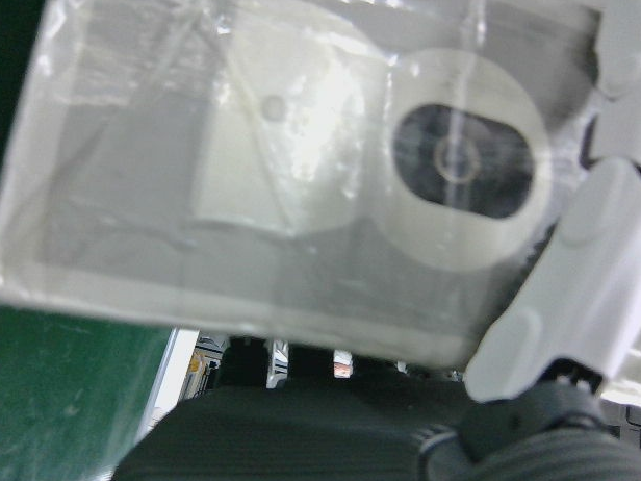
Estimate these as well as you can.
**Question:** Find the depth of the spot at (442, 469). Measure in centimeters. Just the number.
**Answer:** 11.2

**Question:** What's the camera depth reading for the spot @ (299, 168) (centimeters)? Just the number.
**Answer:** 14.8

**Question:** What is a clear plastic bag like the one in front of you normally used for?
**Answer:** It is used to hold and protect items while keeping them visible.

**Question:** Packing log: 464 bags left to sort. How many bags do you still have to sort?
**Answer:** 464 bags

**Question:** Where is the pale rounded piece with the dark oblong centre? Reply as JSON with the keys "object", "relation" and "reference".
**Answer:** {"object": "pale rounded piece with dark oblong centre", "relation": "in", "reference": "clear plastic bag"}

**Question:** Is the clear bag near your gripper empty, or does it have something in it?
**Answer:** It has something in it

